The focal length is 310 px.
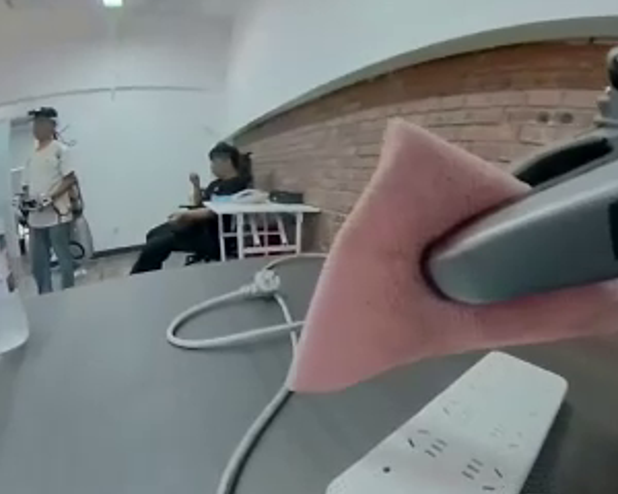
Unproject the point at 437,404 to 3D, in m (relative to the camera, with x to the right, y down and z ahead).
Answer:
(0.086, 0.109, 0.186)

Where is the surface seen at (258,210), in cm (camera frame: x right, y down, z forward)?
(-30.4, -21.9, 204.7)

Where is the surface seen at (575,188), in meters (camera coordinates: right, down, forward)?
(0.090, -0.029, 0.088)

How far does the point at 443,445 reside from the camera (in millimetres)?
146

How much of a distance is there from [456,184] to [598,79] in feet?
3.106

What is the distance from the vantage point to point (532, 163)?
0.409ft

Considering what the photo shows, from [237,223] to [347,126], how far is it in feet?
2.732

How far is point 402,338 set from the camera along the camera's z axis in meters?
0.120

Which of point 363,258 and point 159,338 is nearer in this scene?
point 363,258

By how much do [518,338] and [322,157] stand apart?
211.5cm

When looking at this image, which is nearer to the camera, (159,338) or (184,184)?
(159,338)

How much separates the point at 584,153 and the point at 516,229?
0.069 m

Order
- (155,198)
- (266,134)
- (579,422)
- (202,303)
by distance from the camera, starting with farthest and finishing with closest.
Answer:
(155,198), (266,134), (202,303), (579,422)

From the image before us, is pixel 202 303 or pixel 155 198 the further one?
pixel 155 198

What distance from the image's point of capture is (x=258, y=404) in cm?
24.8

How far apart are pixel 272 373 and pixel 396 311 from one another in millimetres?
208

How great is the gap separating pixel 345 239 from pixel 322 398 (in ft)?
0.596

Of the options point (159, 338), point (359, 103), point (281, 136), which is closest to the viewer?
point (159, 338)

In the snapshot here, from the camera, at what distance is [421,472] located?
12.9cm

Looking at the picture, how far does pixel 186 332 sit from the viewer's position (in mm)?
391

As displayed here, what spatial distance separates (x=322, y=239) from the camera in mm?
2159

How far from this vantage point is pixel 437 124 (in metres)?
1.180

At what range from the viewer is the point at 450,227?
11.4 cm
